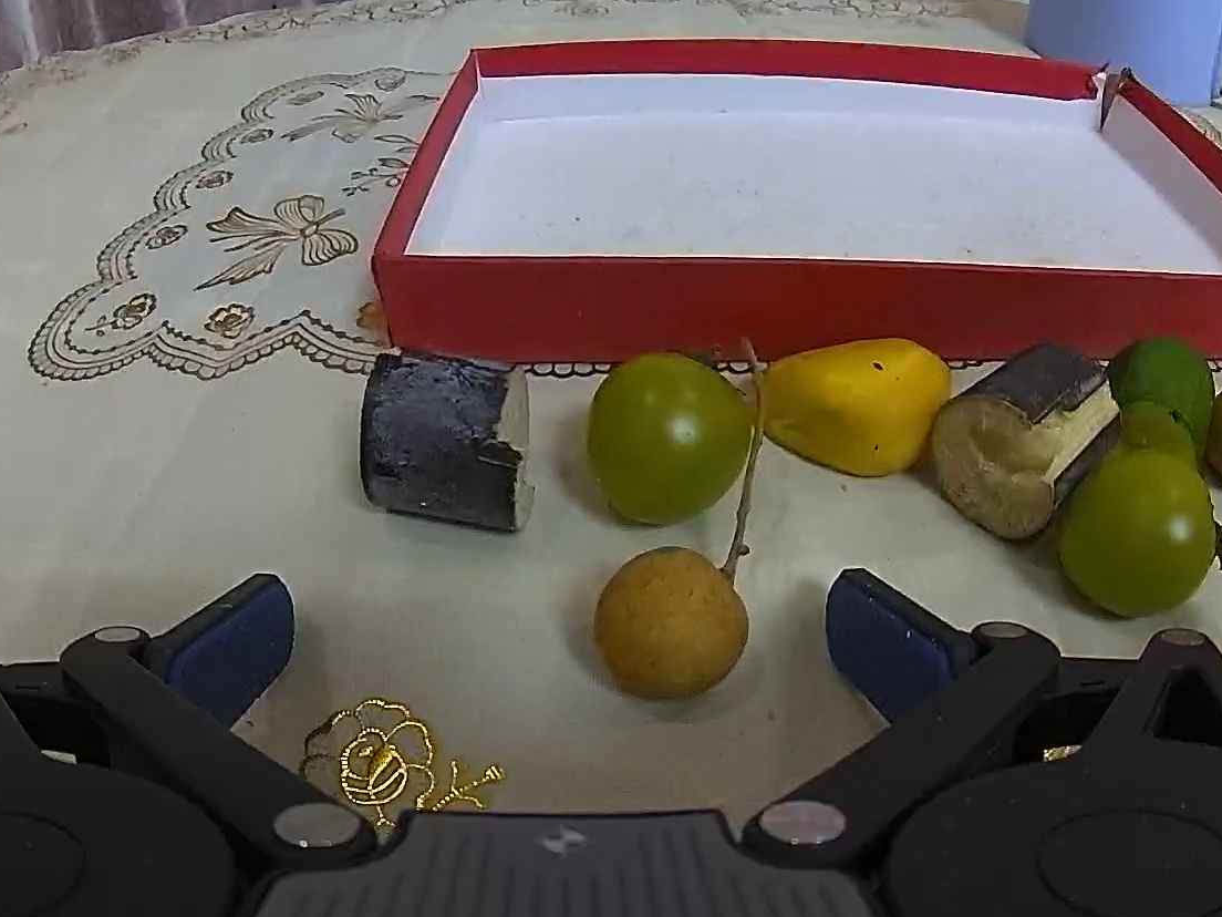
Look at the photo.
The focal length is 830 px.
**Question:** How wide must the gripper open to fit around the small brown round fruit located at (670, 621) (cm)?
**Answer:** 2.6 cm.

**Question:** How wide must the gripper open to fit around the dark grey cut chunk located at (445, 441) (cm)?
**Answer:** 3.4 cm.

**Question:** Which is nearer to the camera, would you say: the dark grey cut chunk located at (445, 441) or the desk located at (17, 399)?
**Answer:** The dark grey cut chunk.

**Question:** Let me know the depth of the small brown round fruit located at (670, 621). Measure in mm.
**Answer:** 133 mm.

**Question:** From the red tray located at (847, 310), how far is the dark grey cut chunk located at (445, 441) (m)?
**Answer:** 0.107 m.

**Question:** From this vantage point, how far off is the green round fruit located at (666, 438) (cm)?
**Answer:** 16.4 cm.

